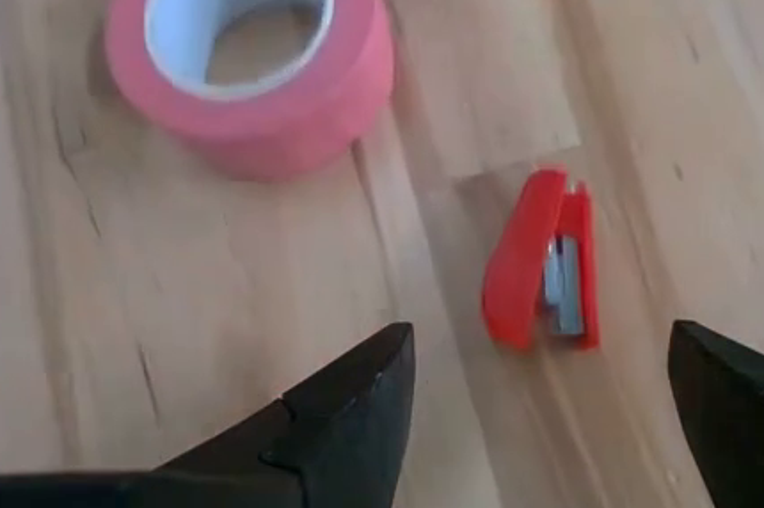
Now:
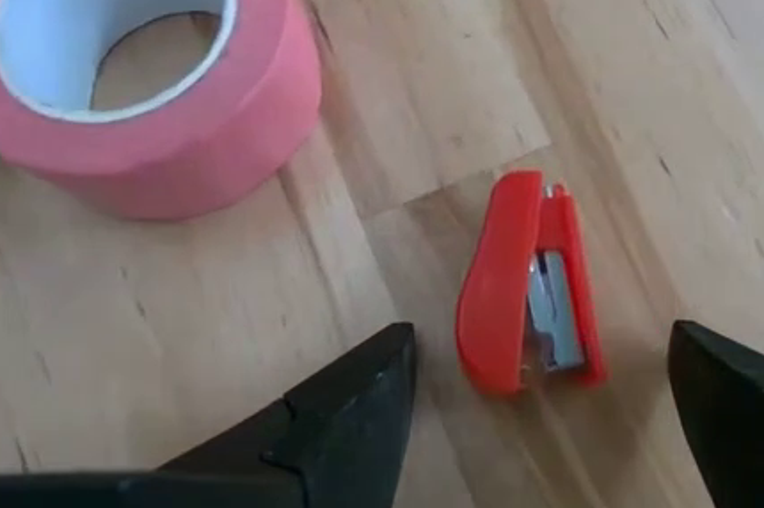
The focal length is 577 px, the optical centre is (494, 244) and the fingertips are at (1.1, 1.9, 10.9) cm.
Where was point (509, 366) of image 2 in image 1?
[521, 328]
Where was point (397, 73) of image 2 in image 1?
[457, 69]
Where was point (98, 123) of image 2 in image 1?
[219, 100]
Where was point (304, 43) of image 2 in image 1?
[387, 42]
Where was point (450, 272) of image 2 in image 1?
[483, 246]
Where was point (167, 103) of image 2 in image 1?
[272, 90]
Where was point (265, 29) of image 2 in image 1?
[353, 34]
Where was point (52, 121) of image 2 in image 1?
[186, 95]
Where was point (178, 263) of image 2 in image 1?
[268, 217]
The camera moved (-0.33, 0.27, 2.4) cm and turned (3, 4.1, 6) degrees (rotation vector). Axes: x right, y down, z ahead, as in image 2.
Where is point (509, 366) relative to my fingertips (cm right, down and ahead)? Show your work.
Match in image 1: (521, 328)
Lens distortion: small
Without the rotation = (521, 328) rotated by (-3, -4.1, -6) degrees = (490, 358)
Shift in x = 490 - 509 = -19 px
Pixels from centre = 490 - 494 = -4 px
Depth = (focal length · move right - pixels from centre · move ahead) / shift = (577 · (-0.33) - (-4) · 2.4) / (-19) = (-190.41 - (-9.6)) / (-19) = -180.81 / (-19) = 9.5 cm
Right of the camera = (x - centre x) · depth / focal length = (509 - 494) · 9.5 / 577 = 0.2 cm
Down from the camera = (y - centre y) · depth / focal length = (366 - 244) · 9.5 / 577 = 2.0 cm
From the fingertips = (right, down, depth) - fingertips = (0.2, 2.0, 9.5) - (1.1, 1.9, 10.9) = (-0.9, 0.1, -1.4) cm
Would the fingertips close on that exact spot? yes
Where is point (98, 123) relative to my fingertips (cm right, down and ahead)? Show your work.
Match in image 1: (219, 100)
Lens distortion: small
Without the rotation = (219, 100) rotated by (-3, -4.1, -6) degrees = (157, 159)
Shift in x = 157 - 98 = 59 px
Pixels from centre = 157 - 494 = -337 px
Depth = (focal length · move right - pixels from centre · move ahead) / shift = (577 · (-0.33) - (-337) · 2.4) / 59 = (-190.41 - (-808.8)) / 59 = 618.39 / 59 = 10.5 cm
Right of the camera = (x - centre x) · depth / focal length = (98 - 494) · 10.5 / 577 = -7.2 cm
Down from the camera = (y - centre y) · depth / focal length = (123 - 244) · 10.5 / 577 = -2.2 cm
From the fingertips = (right, down, depth) - fingertips = (-7.2, -2.2, 10.5) - (1.1, 1.9, 10.9) = (-8.3, -4.1, -0.4) cm
Would the fingertips close on that exact spot? no
